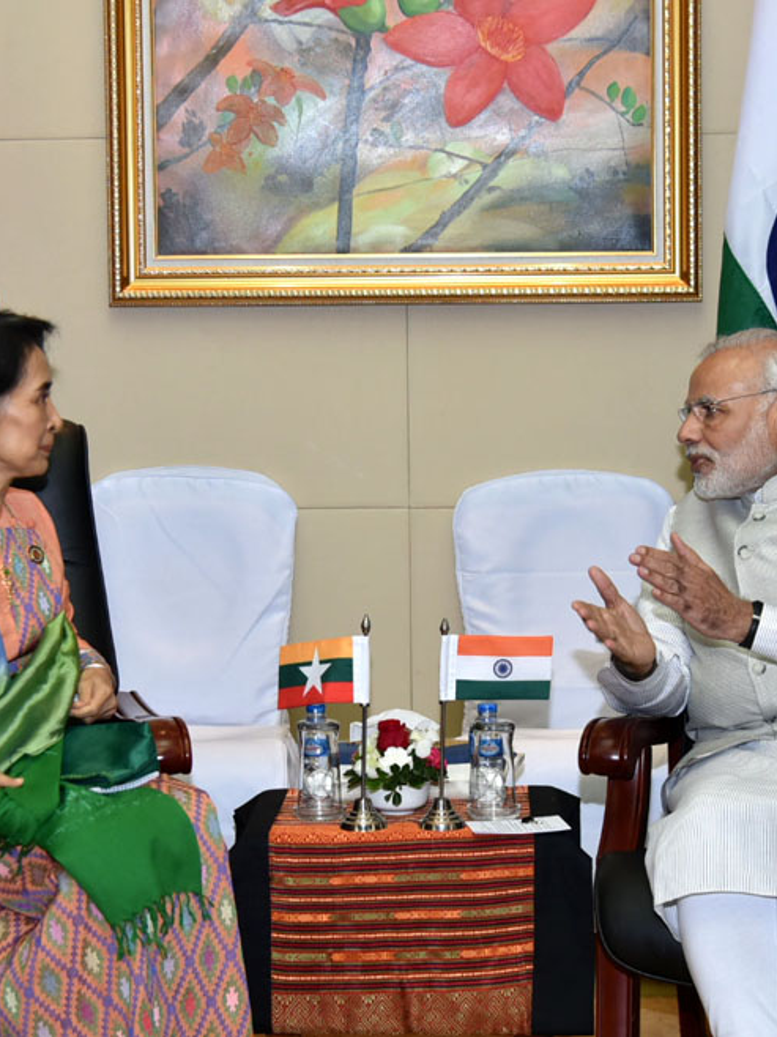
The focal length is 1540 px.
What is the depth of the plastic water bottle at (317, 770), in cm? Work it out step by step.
Endpoints: (321, 704), (319, 821)
Actual size ≈ 22.5 cm
Size in pixels = sqrt((321 - 319)^2 + (821 - 704)^2) = 117 px
Distance = focal length * actual size / size in pixels = 1540 * 22.5 / 117 = 296.2 cm
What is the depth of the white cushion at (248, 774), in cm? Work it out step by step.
Endpoints: (229, 725), (229, 847)
Actual size ≈ 26.9 cm
Size in pixels = 847 - 725 = 122 px
Distance = focal length * actual size / size in pixels = 1540 * 26.9 / 122 = 339.6 cm
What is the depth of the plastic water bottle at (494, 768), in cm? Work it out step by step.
Endpoints: (489, 702), (494, 820)
Actual size ≈ 22.6 cm
Size in pixels = sqrt((494 - 489)^2 + (820 - 702)^2) = 118 px
Distance = focal length * actual size / size in pixels = 1540 * 22.6 / 118 = 294.9 cm
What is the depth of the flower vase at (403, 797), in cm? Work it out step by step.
Endpoints: (369, 796), (430, 787)
Actual size ≈ 11.9 cm
Size in pixels = sqrt((430 - 369)^2 + (796 - 787)^2) = 62 px
Distance = focal length * actual size / size in pixels = 1540 * 11.9 / 62 = 295.6 cm
